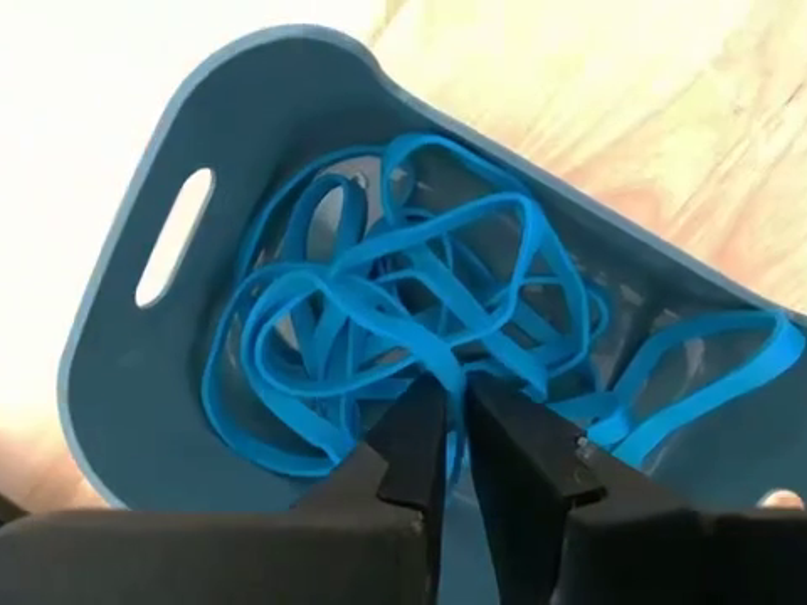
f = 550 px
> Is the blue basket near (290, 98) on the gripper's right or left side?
left
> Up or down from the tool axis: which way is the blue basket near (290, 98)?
up
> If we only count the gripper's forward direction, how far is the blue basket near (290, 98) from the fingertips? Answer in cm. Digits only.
2.4
